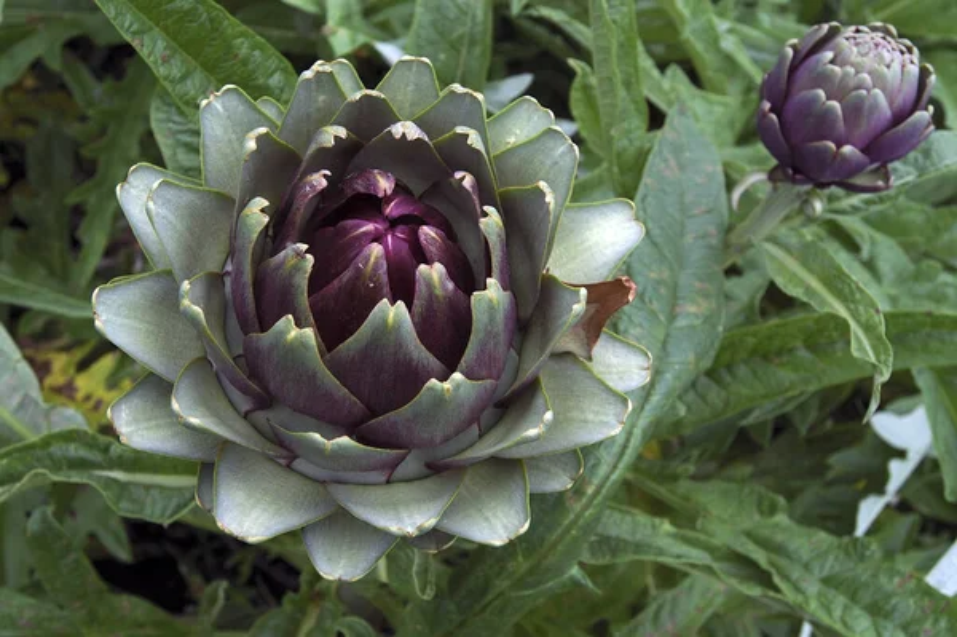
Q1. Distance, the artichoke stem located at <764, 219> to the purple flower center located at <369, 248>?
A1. roughly 16.1 centimeters

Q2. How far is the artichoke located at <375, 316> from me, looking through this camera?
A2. roughly 34.9 centimeters

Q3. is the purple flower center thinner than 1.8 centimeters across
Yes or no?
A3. no

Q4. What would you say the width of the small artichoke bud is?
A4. roughly 5.1 centimeters

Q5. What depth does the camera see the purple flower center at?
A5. roughly 36.0 centimeters

